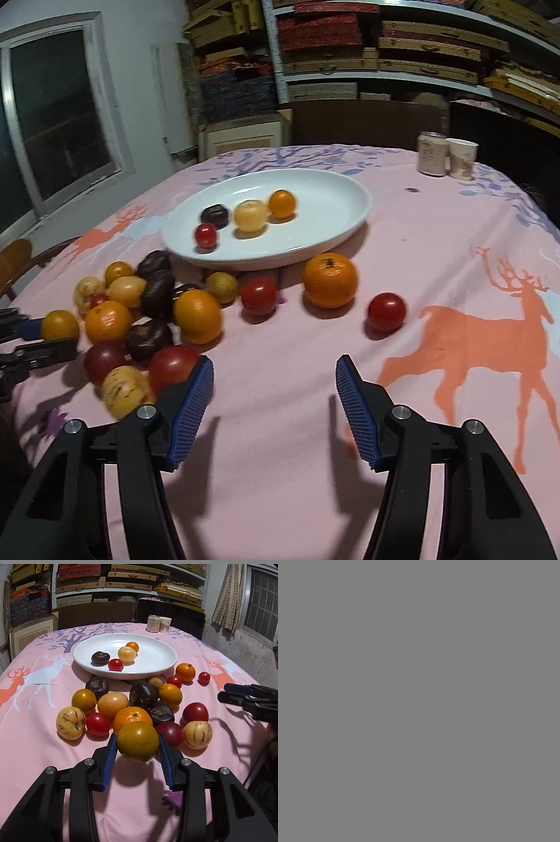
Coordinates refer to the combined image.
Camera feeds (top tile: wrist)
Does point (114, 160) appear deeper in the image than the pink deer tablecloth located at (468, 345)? Yes.
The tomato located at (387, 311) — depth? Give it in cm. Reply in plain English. The estimated depth of the tomato located at (387, 311) from the camera is 17.1 cm.
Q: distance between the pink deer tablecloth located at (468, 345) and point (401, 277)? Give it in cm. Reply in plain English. The pink deer tablecloth located at (468, 345) and point (401, 277) sit about 8.8 cm from each other.
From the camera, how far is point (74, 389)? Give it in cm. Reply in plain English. Relative to the camera, point (74, 389) sits at a depth of 15.9 cm.
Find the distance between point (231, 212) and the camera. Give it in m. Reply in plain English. The distance between the lens and point (231, 212) is 0.367 m.
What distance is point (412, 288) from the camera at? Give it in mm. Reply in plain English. The range from the camera to point (412, 288) is 208 mm.
